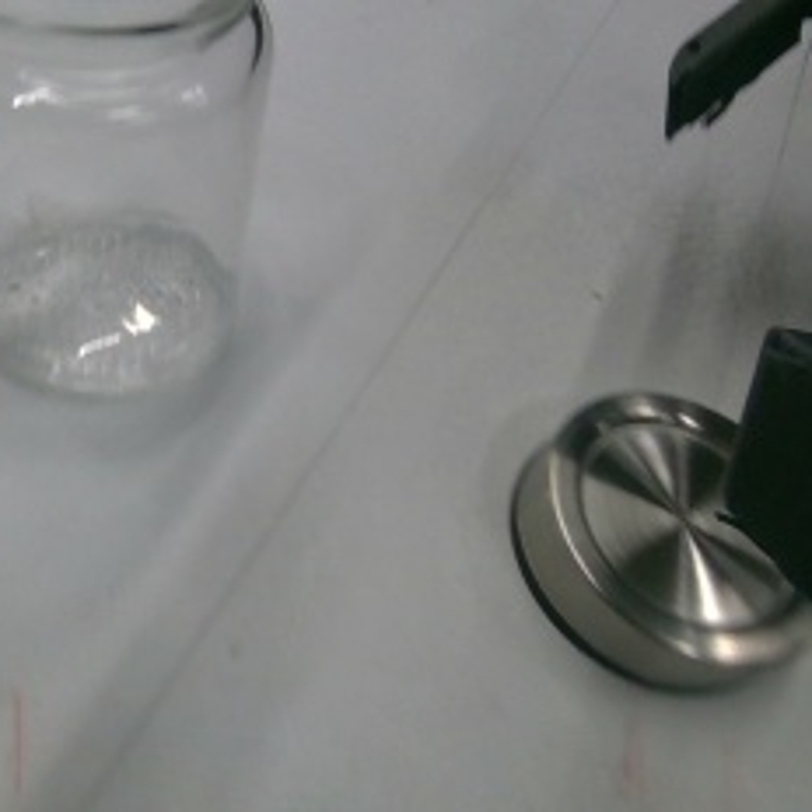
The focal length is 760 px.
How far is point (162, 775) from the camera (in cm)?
14.5
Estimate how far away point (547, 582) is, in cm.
17.5
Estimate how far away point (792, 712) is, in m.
0.175
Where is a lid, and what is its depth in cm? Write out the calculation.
Location: (649, 533)
Endpoints: (591, 405), (706, 690)
Apparent size = sqrt((706 - 591)^2 + (690 - 405)^2) = 307 px
True size ≈ 7.1 cm
Distance from the camera = focal length * true size / apparent size = 760 * 7.1 / 307 = 17.6 cm
